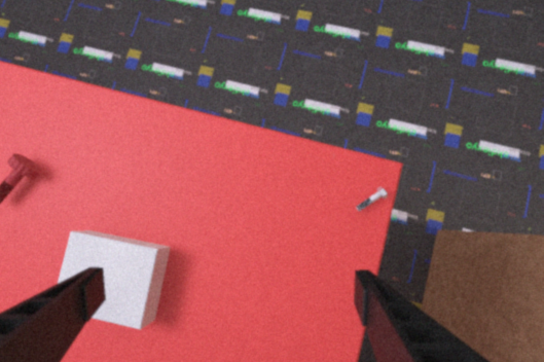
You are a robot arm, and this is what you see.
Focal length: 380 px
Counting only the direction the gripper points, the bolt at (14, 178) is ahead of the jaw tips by 20.1 cm.
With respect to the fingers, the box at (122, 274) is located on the left.
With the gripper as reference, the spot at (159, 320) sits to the left.
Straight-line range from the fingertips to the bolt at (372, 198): 21.3 cm.
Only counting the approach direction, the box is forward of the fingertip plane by 15.3 cm.
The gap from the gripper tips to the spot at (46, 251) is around 28.6 cm.
